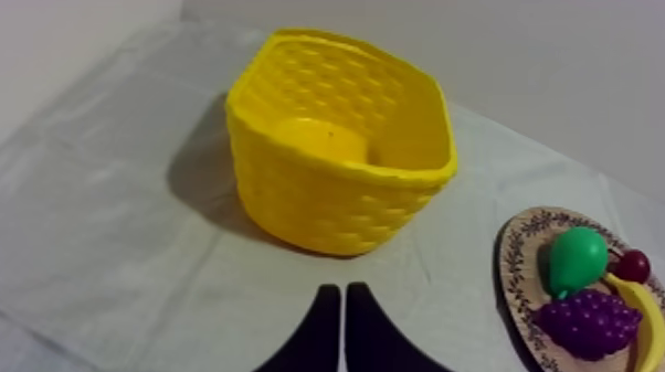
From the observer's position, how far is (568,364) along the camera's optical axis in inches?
12.77

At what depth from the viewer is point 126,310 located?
0.916ft

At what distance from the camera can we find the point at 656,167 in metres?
0.676

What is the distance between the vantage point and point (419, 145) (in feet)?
1.383

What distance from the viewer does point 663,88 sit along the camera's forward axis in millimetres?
591

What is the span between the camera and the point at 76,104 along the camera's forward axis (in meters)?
0.450

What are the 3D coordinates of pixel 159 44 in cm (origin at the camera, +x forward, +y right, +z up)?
(61.8, -27.6, 22.8)

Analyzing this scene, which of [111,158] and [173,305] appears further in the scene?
[111,158]

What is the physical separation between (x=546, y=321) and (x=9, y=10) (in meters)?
0.640

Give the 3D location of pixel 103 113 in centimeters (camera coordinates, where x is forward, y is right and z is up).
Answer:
(44.8, -27.0, 8.8)

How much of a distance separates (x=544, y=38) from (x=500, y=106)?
0.148m

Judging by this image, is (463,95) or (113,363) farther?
(463,95)

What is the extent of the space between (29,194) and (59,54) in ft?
0.732

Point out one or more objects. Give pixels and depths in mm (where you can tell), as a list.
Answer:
- green pear (576, 262): 385 mm
- round wooden board (519, 289): 386 mm
- yellow basket (338, 152)

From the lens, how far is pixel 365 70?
19.43 inches

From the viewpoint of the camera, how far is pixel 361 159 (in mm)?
503

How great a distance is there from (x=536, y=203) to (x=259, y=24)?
1.777 feet
